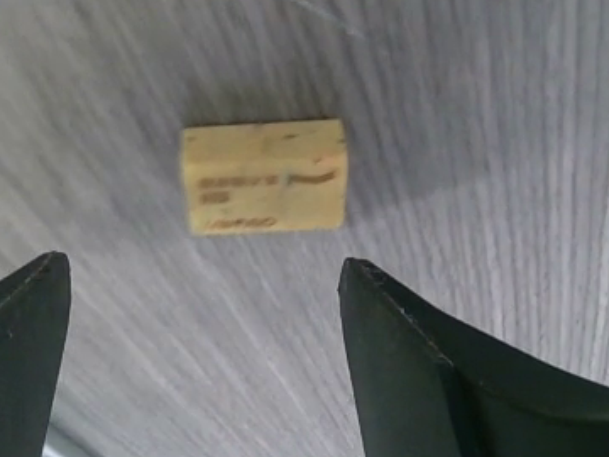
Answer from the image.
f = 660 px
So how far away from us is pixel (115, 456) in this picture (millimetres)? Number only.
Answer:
270
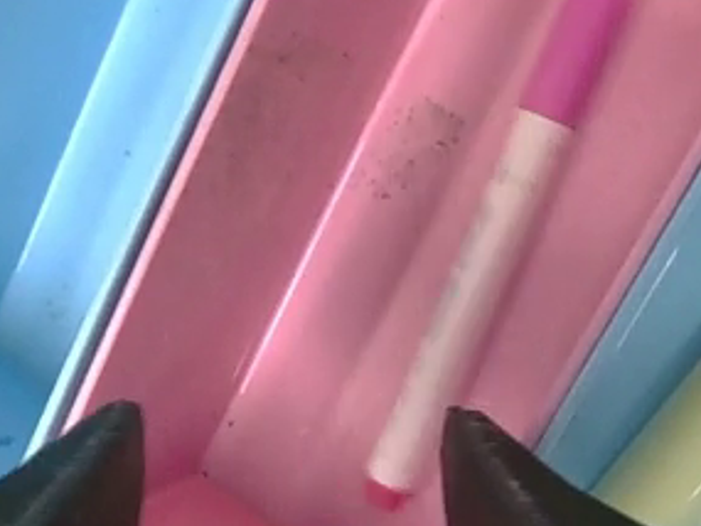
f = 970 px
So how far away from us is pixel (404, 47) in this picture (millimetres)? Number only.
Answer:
220
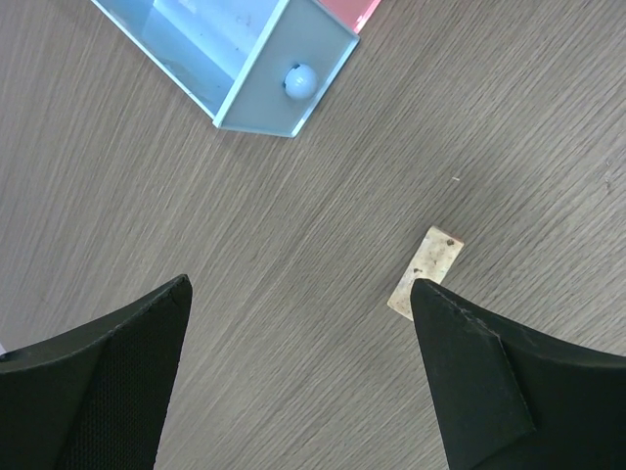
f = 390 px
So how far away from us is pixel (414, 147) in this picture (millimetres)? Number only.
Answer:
224
